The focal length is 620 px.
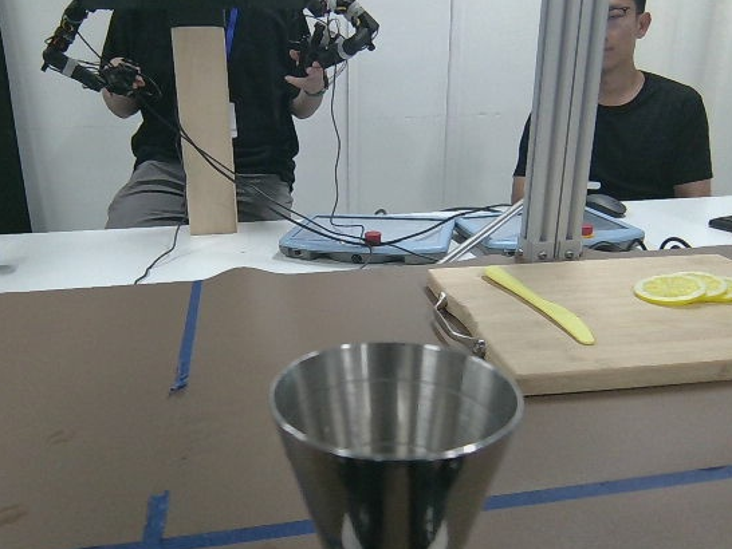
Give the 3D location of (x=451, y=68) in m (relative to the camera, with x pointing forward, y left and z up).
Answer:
(2.564, -0.346, 0.839)

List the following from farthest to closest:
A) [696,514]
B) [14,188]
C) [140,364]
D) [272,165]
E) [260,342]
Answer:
[14,188] > [272,165] > [260,342] > [140,364] > [696,514]

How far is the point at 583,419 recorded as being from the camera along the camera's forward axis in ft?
1.34

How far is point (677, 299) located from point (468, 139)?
221.2cm

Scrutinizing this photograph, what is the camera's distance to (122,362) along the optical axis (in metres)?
0.49

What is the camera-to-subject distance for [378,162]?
8.608ft

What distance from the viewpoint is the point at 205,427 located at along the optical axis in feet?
1.31

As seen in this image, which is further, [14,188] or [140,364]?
[14,188]

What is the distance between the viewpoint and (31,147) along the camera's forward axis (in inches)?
89.78

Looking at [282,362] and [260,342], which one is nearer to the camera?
[282,362]

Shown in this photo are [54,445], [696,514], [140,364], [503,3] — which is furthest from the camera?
[503,3]

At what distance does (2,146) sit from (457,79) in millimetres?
1751

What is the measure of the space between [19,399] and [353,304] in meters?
0.29

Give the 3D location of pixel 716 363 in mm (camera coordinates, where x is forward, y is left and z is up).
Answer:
(451, -248, -63)

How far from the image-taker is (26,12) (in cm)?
214.1

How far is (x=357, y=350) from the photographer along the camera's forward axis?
14.9 cm

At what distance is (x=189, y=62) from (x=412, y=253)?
1.826ft

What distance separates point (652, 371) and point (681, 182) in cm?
146.1

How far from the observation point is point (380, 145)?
2602 mm

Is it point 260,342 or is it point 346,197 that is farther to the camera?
point 346,197

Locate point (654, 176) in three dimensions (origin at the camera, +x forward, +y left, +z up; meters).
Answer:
(1.716, -0.779, 0.266)

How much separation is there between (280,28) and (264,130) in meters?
0.25

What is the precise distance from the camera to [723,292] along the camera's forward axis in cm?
55.6
